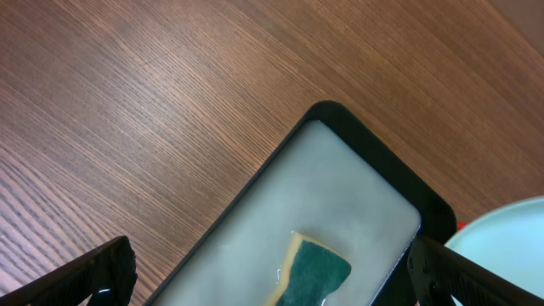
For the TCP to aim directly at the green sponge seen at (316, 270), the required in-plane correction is four centimetres to the right and twelve centimetres down.
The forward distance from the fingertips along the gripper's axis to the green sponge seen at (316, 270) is ten centimetres.
